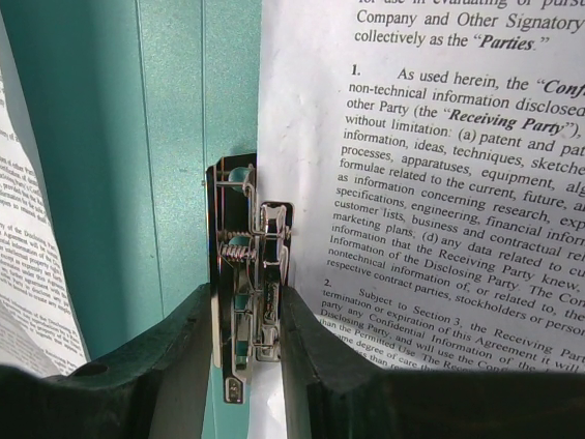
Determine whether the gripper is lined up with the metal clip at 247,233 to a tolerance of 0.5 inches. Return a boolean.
false

